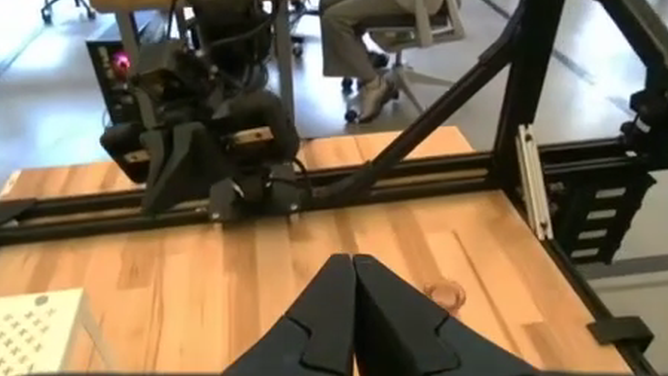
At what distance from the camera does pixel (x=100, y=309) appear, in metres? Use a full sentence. Measured from the camera, pixel (x=100, y=309) is 0.57 meters away.
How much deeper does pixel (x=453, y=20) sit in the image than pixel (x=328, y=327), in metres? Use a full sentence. Taking pixel (x=328, y=327) as the reference, pixel (x=453, y=20) is farther away by 2.21 meters.
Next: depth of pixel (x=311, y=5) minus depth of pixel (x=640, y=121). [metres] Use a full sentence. Depth-wise, pixel (x=311, y=5) exceeds pixel (x=640, y=121) by 2.67 meters.
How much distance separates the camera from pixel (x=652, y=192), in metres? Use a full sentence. The camera depth at pixel (x=652, y=192) is 2.16 meters.
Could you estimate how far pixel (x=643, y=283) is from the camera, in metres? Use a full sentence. From the lens, pixel (x=643, y=283) is about 1.75 meters away.
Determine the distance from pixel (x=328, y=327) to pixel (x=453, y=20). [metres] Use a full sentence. A string stretched from pixel (x=328, y=327) to pixel (x=453, y=20) would measure 2.42 meters.
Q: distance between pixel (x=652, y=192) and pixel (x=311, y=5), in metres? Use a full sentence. The distance separating pixel (x=652, y=192) and pixel (x=311, y=5) is roughly 2.39 meters.
